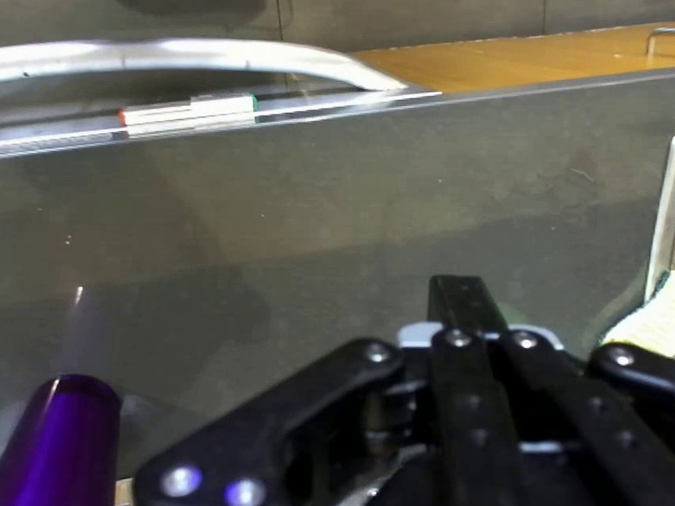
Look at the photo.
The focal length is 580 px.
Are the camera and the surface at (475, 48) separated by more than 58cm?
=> Yes.
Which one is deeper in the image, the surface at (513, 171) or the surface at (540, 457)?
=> The surface at (513, 171).
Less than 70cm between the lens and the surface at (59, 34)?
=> No.
